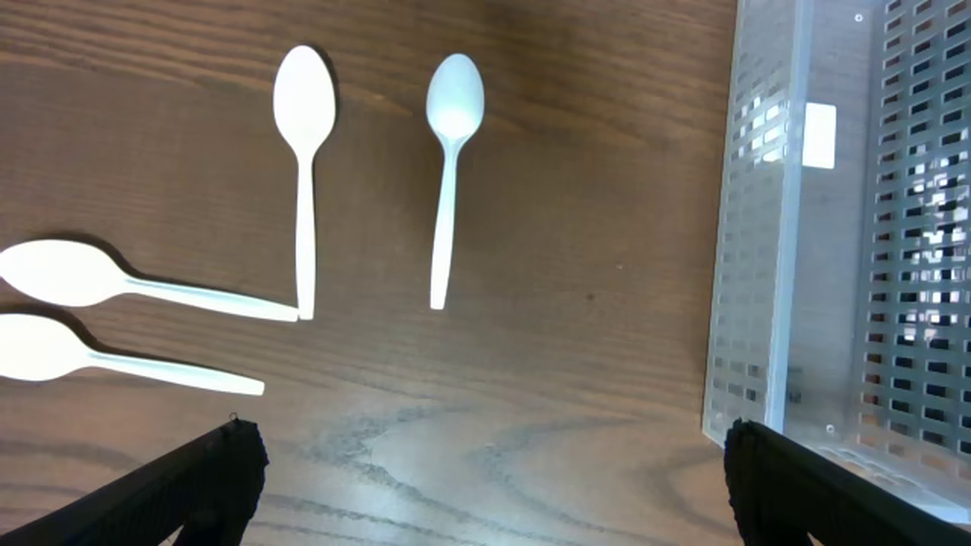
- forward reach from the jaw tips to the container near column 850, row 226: 9.8 inches
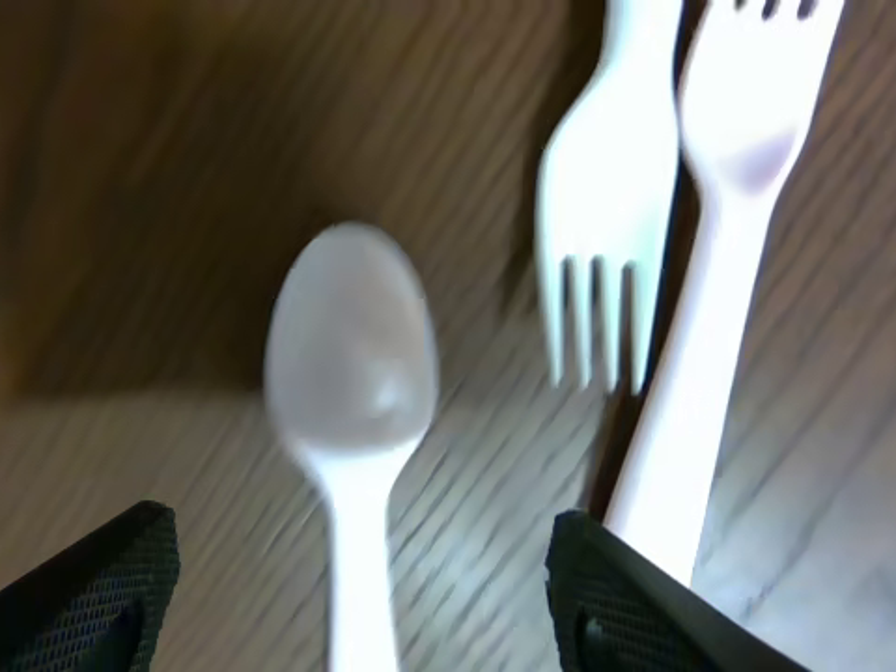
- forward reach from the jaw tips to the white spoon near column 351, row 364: 1.6 inches
